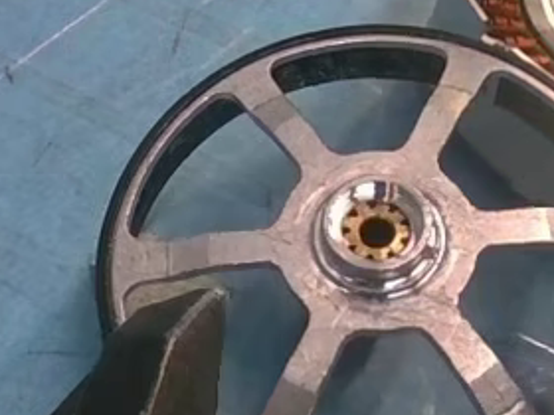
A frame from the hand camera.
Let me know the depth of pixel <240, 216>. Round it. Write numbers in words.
Fifteen centimetres

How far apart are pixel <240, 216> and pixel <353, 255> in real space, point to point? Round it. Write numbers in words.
Four centimetres

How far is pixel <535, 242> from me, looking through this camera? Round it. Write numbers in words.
Eleven centimetres

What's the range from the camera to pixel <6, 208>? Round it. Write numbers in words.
Fourteen centimetres

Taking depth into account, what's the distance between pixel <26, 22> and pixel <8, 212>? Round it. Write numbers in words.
Six centimetres

